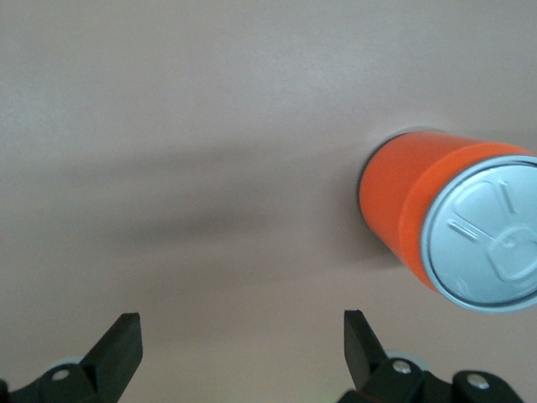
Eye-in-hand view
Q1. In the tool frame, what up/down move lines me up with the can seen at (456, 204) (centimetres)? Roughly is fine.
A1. Up by 3 cm

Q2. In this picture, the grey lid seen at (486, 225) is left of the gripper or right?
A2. Right

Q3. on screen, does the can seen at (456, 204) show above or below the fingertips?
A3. Above

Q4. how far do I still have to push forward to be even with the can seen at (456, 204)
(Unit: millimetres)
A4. 167 mm

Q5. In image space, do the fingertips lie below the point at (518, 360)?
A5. No

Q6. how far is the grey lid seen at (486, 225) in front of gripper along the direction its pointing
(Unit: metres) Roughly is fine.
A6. 0.17 m

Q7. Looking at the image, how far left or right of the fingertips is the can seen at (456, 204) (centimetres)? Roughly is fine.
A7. Right by 19 cm

